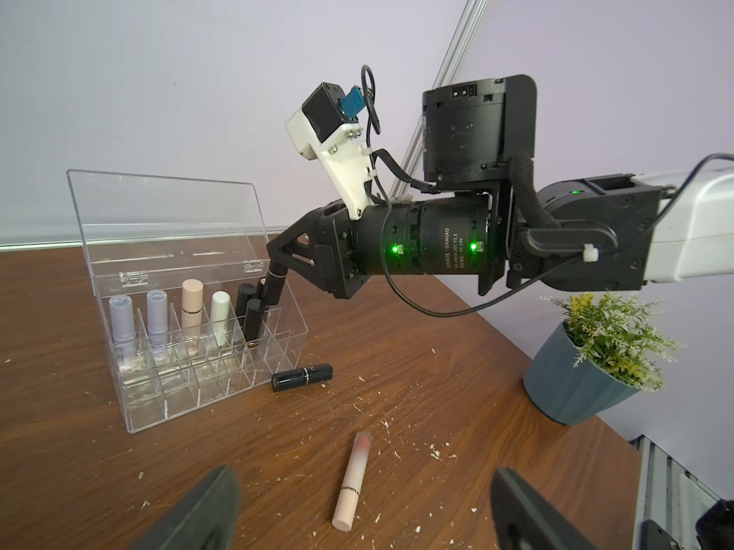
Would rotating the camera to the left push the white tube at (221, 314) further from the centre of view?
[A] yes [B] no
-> B
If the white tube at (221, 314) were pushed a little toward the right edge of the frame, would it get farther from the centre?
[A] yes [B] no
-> B
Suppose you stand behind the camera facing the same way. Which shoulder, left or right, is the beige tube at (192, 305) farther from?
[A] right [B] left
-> A
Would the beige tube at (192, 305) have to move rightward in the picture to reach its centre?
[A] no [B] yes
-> B
